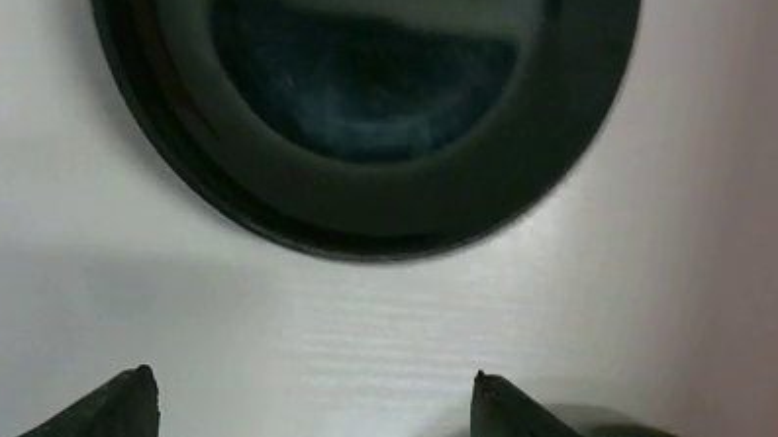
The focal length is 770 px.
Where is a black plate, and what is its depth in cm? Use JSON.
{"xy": [369, 24], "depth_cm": 21.0}
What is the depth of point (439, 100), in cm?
21.9
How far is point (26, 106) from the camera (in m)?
0.192
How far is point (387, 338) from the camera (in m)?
0.234
